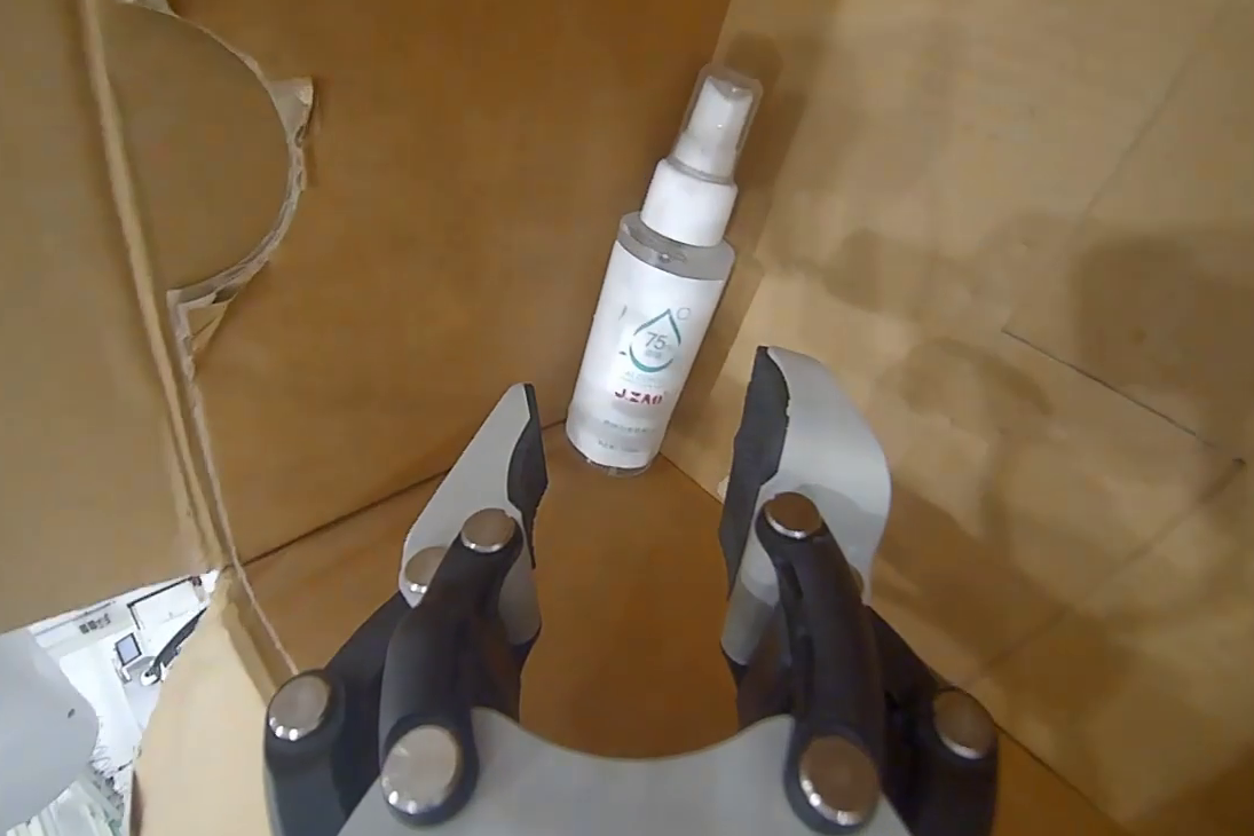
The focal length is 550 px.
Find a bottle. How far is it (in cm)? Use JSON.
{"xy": [671, 260], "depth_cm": 16.6}
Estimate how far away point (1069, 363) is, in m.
0.131
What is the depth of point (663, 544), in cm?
20.4
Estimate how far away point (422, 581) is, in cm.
7.9
